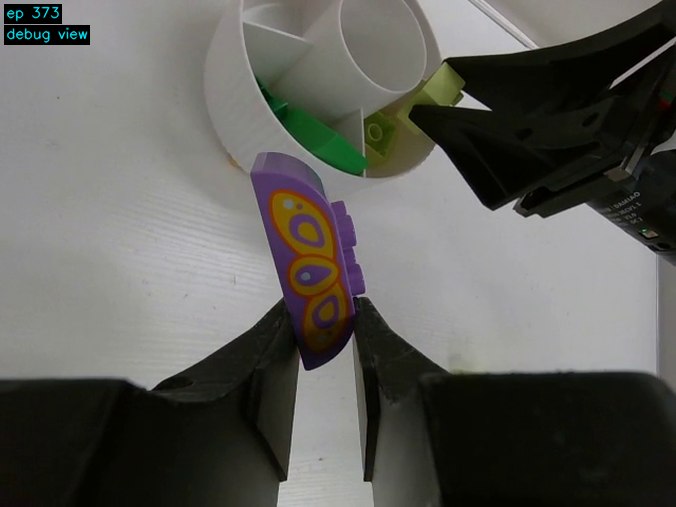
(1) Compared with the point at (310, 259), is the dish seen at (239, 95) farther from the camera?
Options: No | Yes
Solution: Yes
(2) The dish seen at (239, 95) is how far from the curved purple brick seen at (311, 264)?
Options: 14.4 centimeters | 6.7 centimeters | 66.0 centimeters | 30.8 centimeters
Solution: 14.4 centimeters
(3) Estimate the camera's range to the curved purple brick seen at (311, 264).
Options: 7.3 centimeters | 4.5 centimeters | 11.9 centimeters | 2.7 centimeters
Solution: 11.9 centimeters
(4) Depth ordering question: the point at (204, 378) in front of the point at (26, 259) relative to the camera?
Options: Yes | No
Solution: Yes
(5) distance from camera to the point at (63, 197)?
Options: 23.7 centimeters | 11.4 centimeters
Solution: 23.7 centimeters
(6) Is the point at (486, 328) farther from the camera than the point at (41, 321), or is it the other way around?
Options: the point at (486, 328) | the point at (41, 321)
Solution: the point at (486, 328)
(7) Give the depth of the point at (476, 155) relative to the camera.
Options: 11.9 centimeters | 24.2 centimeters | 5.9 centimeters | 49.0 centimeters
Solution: 24.2 centimeters
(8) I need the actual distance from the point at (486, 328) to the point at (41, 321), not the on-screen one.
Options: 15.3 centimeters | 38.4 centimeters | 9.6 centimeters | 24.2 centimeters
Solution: 38.4 centimeters
